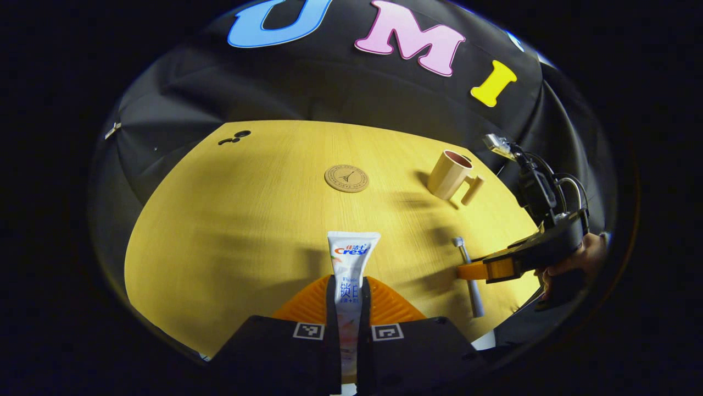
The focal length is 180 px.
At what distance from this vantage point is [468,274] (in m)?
0.175

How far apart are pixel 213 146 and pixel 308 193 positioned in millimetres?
331

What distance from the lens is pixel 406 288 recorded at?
0.183 m

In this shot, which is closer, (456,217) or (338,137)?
(456,217)

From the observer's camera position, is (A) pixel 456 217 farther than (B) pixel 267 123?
No

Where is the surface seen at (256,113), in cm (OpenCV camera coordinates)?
(-32.5, -34.4, 47.1)

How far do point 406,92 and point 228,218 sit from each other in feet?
2.031

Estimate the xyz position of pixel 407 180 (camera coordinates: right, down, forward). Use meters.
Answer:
(0.123, -0.052, 0.366)

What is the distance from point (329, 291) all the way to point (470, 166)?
34.6 cm

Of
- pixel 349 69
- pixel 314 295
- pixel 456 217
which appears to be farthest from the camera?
pixel 349 69

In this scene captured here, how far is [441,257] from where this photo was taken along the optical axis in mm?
227

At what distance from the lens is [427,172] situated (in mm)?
416

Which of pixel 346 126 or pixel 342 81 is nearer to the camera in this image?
pixel 342 81

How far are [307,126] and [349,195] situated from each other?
36.1cm

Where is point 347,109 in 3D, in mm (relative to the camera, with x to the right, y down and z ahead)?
(-10, -354, 518)

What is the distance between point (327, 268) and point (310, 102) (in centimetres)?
54.7

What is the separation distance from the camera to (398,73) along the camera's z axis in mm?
391

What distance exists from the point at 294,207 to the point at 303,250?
80mm

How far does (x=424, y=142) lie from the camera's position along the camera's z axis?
59.6 centimetres

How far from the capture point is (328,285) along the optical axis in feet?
0.370

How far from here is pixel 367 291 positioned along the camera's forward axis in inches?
4.22

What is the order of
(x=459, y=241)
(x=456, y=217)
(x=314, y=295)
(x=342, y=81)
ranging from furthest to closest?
(x=342, y=81), (x=456, y=217), (x=459, y=241), (x=314, y=295)

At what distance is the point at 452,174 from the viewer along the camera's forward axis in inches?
11.31
